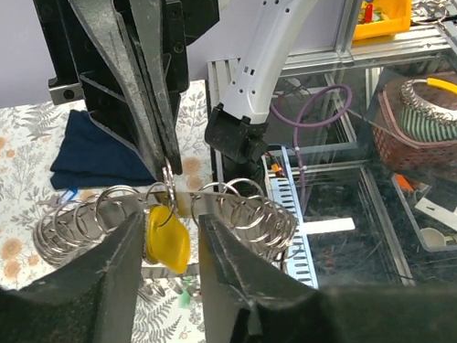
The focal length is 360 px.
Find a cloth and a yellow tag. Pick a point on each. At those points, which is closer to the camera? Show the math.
Cloth: at (93, 159), depth ~ 68.5 cm
Yellow tag: at (168, 240), depth ~ 14.6 cm
Comparison: 14.6 < 68.5
Answer: yellow tag
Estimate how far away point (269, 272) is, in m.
0.09
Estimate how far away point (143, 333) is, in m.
0.51
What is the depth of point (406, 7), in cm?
73.8
